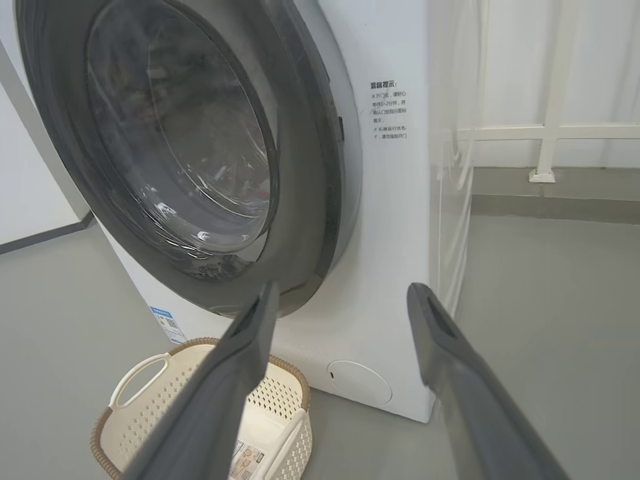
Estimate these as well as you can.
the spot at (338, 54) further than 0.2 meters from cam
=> yes
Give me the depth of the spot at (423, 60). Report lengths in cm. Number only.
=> 22.7
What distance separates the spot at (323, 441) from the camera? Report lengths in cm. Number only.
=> 48.7
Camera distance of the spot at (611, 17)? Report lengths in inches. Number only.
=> 28.3
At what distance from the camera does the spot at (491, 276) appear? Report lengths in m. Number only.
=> 0.742
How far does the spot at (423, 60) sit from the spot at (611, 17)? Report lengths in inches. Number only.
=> 35.1
